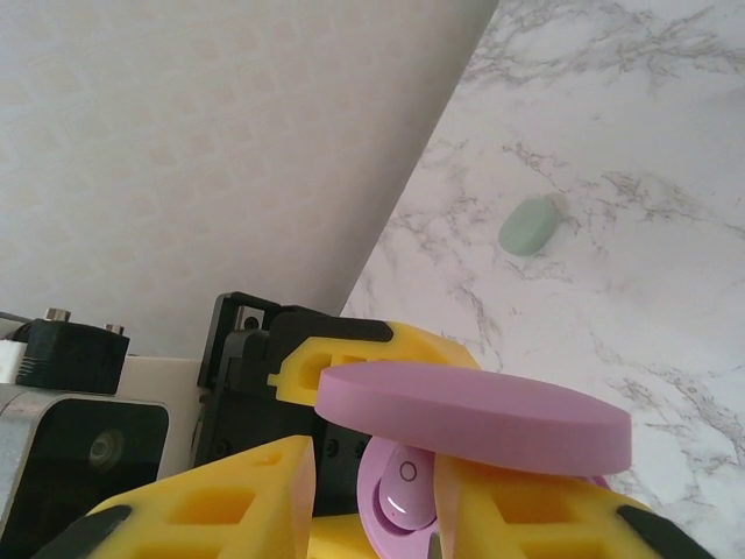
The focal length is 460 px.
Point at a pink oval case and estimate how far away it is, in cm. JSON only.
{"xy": [472, 414], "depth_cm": 6.9}
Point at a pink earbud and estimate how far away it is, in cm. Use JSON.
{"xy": [408, 482], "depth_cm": 10.7}
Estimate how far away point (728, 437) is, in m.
0.304
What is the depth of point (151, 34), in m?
0.495
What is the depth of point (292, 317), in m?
0.137
